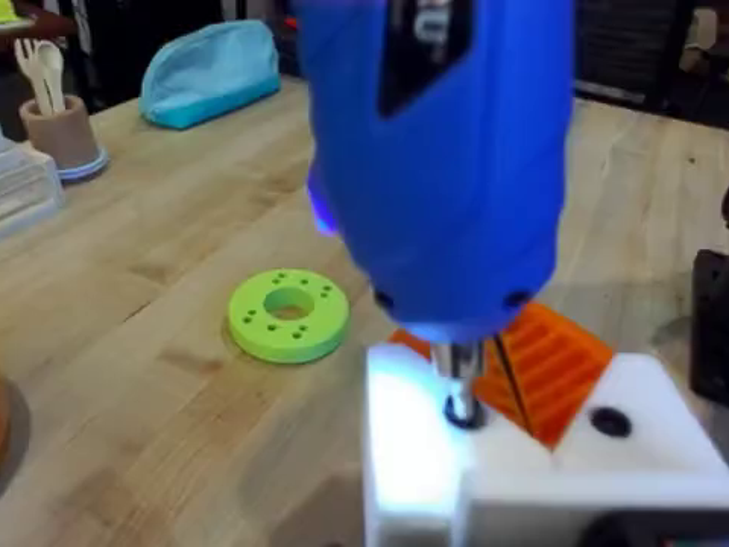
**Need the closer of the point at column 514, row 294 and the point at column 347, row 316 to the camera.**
The point at column 514, row 294 is in front.

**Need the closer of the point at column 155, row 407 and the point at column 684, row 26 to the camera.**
The point at column 155, row 407 is in front.

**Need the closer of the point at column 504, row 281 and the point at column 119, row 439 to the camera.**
The point at column 504, row 281 is in front.

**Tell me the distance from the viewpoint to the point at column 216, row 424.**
Depth: 336 millimeters.

